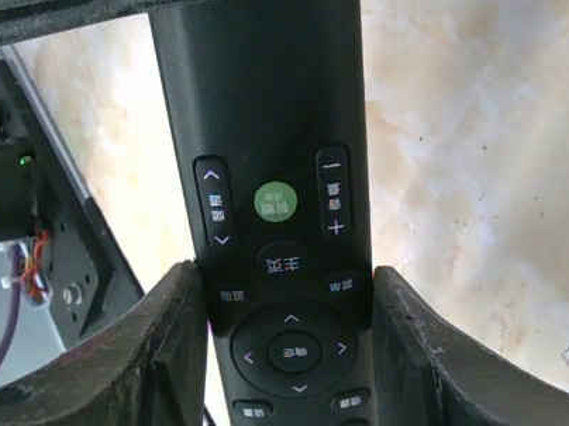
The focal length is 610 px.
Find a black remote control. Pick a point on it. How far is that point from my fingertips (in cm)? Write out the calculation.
Where the fingertips would meet: pixel (291, 278), depth: about 14.9 cm
Black remote control: pixel (259, 49), depth: about 10.9 cm
Forward = object depth - fingertip depth = 10.9 - 14.9 = -4.0 cm
Right of the fingertips: about -0.5 cm
Down from the fingertips: about -4.6 cm
Distance = sqrt(forward^2 + right^2 + down^2) = sqrt((-4.0)^2 + (-0.5)^2 + (-4.6)^2) = 6.1 cm
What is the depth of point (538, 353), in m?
0.16
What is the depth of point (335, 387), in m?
0.14
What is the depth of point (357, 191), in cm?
12.3
